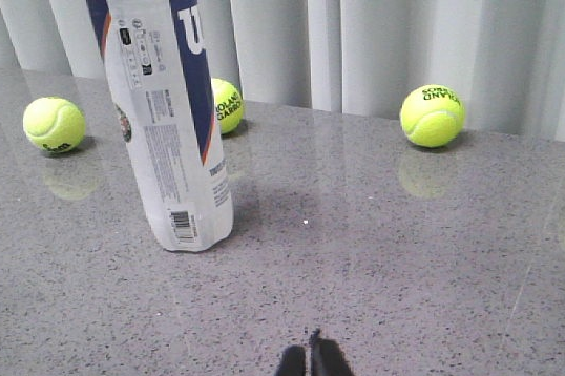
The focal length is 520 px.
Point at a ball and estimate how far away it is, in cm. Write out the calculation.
Pixel: (433, 110)
Edge pixels: (400, 116), (464, 116)
Size in pixels = 464 - 400 = 64 px
Real size ≈ 6.8 cm
Distance = focal length × real size / size in pixels = 520 × 6.8 / 64 = 55.2 cm
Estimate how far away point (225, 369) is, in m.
0.331
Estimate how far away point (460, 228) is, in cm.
45.0
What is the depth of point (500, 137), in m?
0.605
